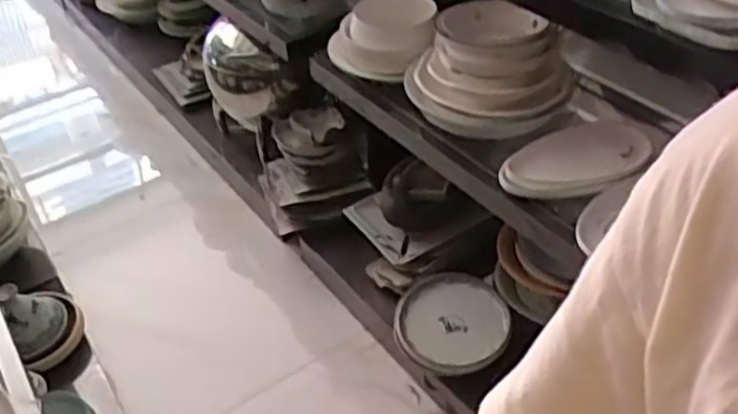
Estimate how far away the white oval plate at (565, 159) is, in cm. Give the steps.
Opposite edges: (499, 182), (651, 144)
True size ≈ 27.6 cm
Size in the image = sqrt((651 - 499)^2 + (182 - 144)^2) = 157 px
Focal length ≈ 730 px
Distance from the camera = focal length * true size / size in the image = 730 * 27.6 / 157 = 128.3 cm
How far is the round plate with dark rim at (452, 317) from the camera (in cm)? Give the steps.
Opposite edges: (393, 323), (511, 323)
True size ≈ 25.4 cm
Size in the image = 511 - 393 = 118 px
Distance from the camera = focal length * true size / size in the image = 730 * 25.4 / 118 = 157.1 cm
